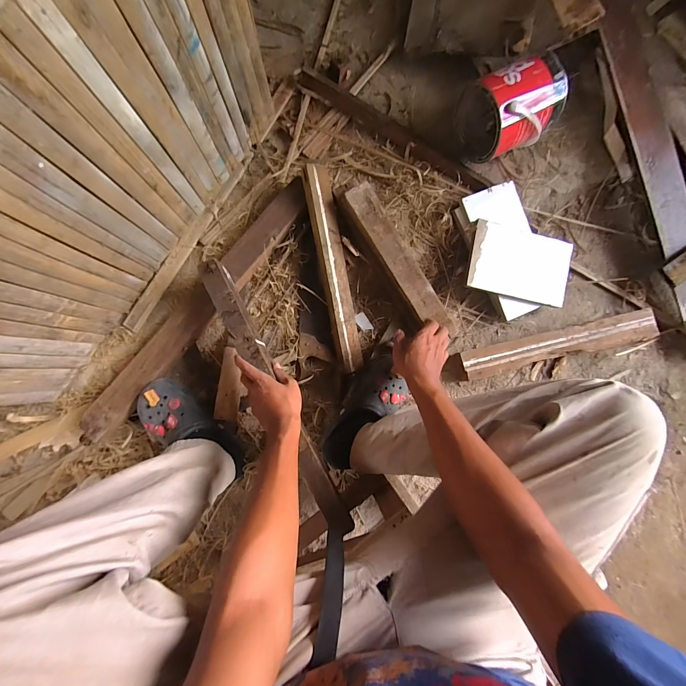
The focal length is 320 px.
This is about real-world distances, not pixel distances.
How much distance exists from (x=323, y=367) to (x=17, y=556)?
1.656ft

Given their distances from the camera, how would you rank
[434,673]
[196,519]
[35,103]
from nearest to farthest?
[434,673] < [35,103] < [196,519]

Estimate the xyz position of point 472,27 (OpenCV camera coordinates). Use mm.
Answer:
(292, -712, 727)

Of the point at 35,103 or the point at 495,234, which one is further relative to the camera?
the point at 495,234

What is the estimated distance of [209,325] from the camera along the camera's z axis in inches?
27.44

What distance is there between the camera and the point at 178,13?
0.42 m

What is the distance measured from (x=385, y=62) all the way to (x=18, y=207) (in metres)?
0.81

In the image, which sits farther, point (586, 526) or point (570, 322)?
point (570, 322)

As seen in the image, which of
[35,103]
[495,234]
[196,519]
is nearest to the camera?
[35,103]

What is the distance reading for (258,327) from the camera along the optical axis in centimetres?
71.6

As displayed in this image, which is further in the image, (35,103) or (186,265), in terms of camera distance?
(186,265)

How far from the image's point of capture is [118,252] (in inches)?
22.43

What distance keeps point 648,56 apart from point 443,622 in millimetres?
1171

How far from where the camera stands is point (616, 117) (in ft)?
2.38

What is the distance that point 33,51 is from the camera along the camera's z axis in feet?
1.08

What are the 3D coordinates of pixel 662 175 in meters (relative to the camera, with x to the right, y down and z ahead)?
(0.701, -0.368, 0.708)

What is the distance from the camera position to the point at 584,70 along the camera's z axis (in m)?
0.76

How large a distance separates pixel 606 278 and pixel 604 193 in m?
0.21

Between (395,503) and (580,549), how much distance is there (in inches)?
9.77

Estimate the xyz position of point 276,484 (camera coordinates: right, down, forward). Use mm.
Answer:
(-84, 178, 405)

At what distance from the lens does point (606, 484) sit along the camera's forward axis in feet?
1.24

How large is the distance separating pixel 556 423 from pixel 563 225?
593 mm

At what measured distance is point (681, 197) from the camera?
28.17 inches
